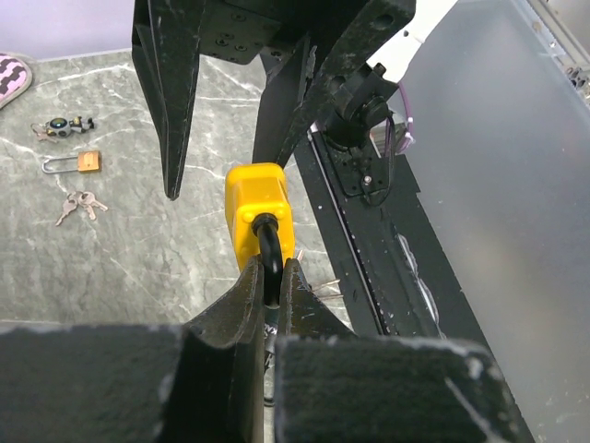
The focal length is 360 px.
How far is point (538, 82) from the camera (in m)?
0.640
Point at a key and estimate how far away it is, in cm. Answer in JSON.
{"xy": [70, 203], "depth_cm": 46.4}
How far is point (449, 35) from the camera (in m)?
0.663
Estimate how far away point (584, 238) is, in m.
0.522
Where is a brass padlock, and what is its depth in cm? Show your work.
Position in the image: (88, 161)
Opposite edges: (41, 167), (101, 160)
Span in the image = sqrt((101 - 41)^2 + (167 - 160)^2) = 60 px
Actual span: about 8.1 cm
Depth = focal length * actual span / span in the image = 360 * 8.1 / 60 = 48.6 cm
